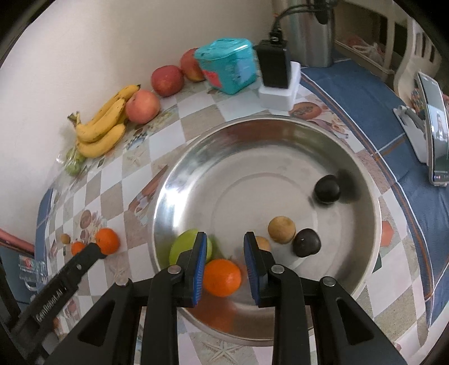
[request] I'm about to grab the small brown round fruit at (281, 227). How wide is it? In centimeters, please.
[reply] The real width of the small brown round fruit at (281, 227) is roughly 2.4 centimeters.
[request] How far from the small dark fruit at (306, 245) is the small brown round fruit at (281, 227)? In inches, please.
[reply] The small brown round fruit at (281, 227) and the small dark fruit at (306, 245) sit about 1.1 inches from each other.
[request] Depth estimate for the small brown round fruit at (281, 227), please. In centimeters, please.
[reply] Relative to the camera, the small brown round fruit at (281, 227) sits at a depth of 14.4 centimeters.
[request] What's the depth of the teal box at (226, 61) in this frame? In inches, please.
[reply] From the viewpoint of this photo, the teal box at (226, 61) is 7.9 inches away.
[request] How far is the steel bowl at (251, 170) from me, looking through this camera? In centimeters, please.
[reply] In this image, the depth of the steel bowl at (251, 170) is roughly 19.7 centimeters.
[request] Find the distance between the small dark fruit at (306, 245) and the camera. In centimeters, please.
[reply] Along the camera's viewing axis, the small dark fruit at (306, 245) is 13.2 centimeters out.
